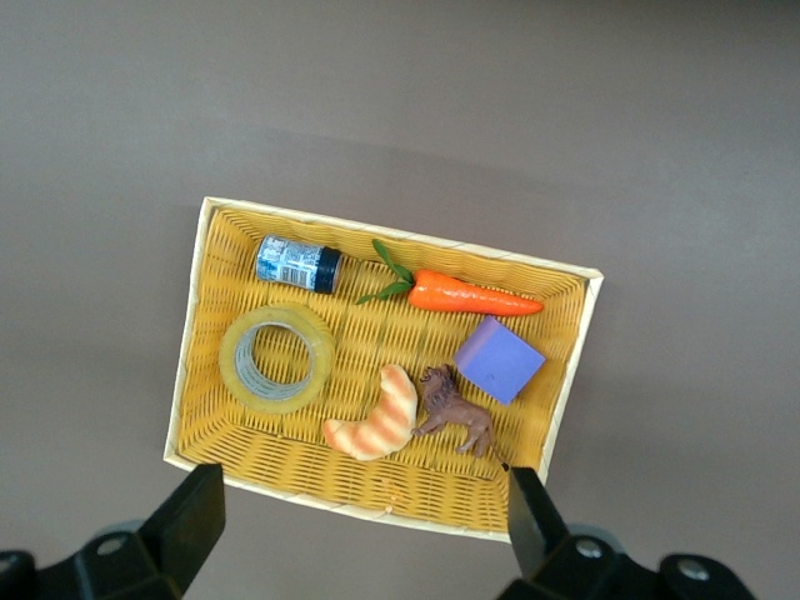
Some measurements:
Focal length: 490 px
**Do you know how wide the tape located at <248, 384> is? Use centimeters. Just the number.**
11.5

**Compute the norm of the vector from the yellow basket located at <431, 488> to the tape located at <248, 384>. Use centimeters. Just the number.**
22.7

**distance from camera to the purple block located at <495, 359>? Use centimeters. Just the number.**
47.1

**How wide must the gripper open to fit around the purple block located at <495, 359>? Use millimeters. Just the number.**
76

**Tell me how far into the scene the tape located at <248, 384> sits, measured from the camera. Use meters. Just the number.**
0.501

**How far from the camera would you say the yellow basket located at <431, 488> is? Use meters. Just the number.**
0.528

